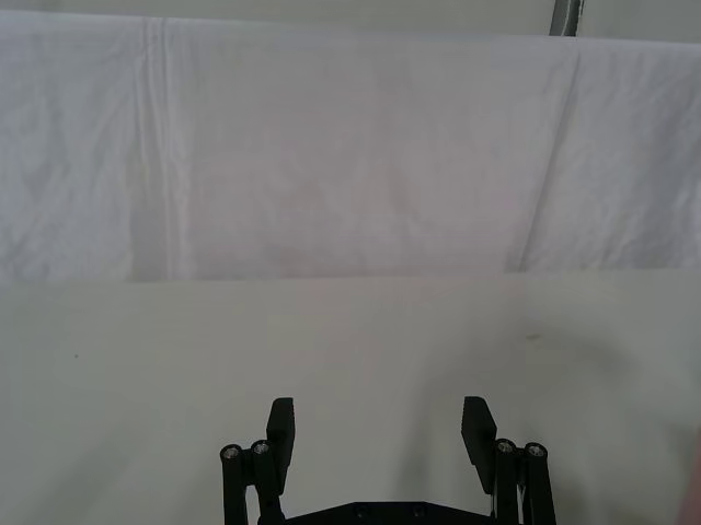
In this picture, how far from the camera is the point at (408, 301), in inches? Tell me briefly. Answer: The distance between the lens and the point at (408, 301) is 20.1in.
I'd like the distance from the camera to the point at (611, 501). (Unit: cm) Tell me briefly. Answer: The z-distance from the camera to the point at (611, 501) is 29.0cm.
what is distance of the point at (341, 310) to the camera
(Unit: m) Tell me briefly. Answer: From the lens, the point at (341, 310) is about 0.494m away.
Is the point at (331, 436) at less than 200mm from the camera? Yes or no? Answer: no
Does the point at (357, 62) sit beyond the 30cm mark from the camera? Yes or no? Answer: yes
